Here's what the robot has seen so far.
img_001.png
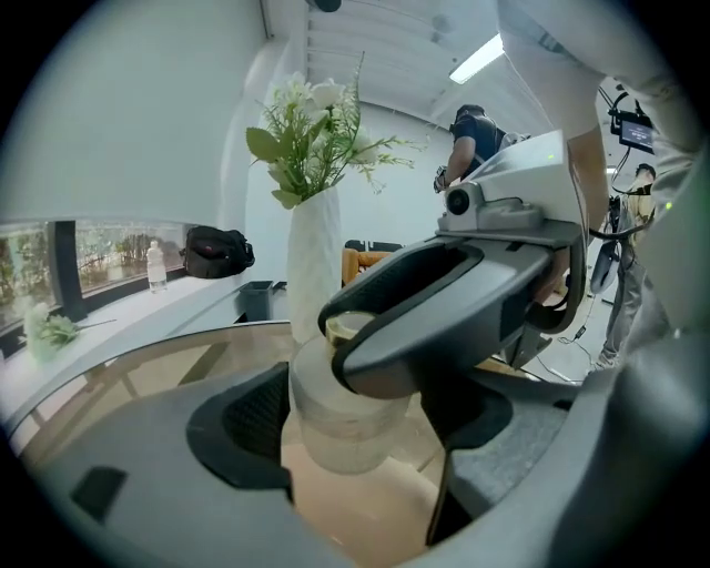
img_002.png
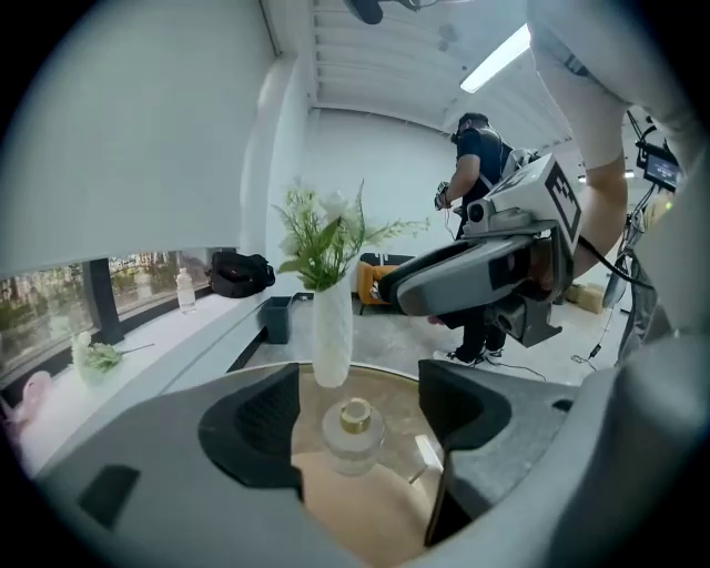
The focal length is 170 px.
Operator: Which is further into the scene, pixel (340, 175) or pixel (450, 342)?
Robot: pixel (340, 175)
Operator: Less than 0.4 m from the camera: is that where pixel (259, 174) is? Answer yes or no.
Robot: no
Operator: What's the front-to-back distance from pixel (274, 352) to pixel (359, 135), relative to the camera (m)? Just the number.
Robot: 0.92
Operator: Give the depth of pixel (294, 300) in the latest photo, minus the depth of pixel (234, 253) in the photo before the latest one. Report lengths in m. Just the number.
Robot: 1.31
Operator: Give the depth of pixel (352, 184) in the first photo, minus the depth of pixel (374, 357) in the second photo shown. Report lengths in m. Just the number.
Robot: 0.97
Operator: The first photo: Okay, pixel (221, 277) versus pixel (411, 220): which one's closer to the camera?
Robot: pixel (221, 277)
